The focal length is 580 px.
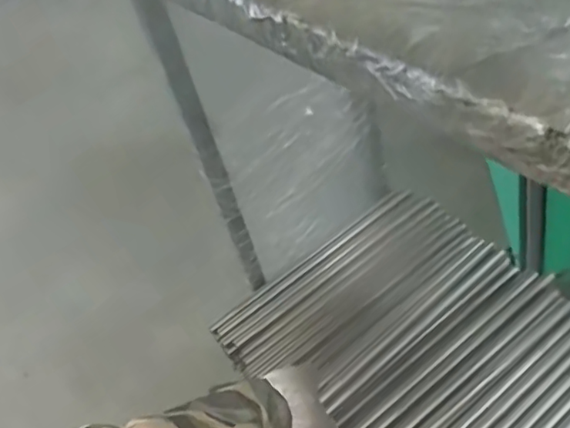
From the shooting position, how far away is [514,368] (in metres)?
0.619

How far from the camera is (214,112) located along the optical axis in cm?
67.7

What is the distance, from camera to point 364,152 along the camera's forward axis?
32.16 inches

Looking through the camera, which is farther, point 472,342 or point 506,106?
point 472,342

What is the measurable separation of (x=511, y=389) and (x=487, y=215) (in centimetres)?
73.2

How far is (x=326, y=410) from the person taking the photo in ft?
1.981

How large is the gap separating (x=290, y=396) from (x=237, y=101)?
336mm

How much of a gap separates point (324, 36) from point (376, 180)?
55.4 cm

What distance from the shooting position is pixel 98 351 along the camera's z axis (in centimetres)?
143.5

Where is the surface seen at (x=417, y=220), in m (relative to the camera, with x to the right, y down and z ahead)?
(0.187, 0.009, 0.822)

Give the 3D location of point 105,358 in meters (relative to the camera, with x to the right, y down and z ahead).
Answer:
(-0.437, 0.353, 1.427)

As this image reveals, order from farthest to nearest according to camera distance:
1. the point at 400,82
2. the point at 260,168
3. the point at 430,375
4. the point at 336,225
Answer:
the point at 336,225, the point at 260,168, the point at 430,375, the point at 400,82

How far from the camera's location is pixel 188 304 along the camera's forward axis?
1.453 meters

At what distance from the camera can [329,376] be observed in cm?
63.0

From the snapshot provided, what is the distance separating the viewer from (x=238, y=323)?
779 millimetres

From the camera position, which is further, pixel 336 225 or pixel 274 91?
pixel 336 225

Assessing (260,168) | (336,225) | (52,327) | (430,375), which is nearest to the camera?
(430,375)

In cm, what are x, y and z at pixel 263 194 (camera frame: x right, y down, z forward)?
(-2.8, -2.5, 74.7)

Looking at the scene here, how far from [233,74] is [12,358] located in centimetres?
110.7

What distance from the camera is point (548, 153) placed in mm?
216

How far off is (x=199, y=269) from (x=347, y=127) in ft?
2.784

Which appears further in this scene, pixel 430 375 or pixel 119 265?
pixel 119 265

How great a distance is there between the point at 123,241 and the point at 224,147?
1027 millimetres
